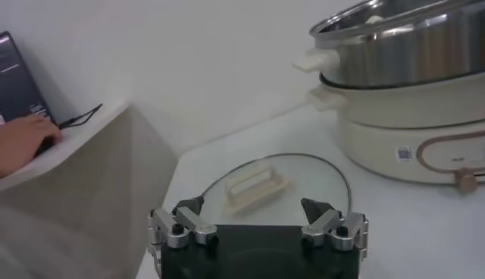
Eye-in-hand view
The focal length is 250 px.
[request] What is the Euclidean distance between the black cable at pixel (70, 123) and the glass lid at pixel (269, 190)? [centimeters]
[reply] 58.3
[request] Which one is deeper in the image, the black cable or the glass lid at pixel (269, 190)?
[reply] black cable
